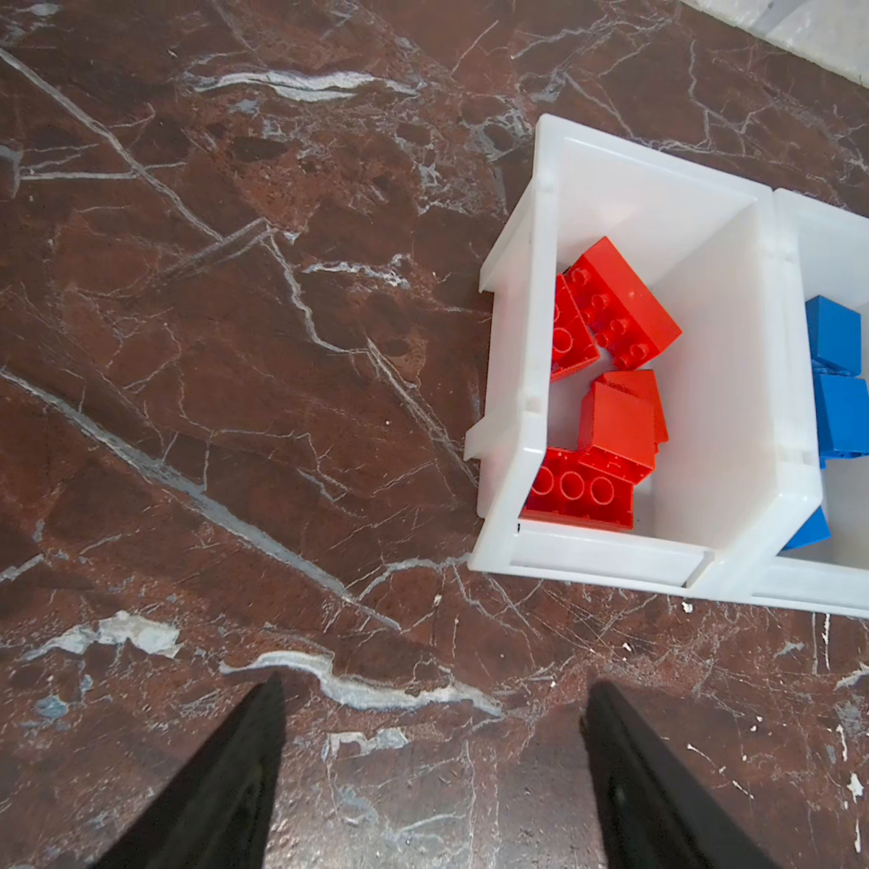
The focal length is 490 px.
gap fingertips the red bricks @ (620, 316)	21.4cm
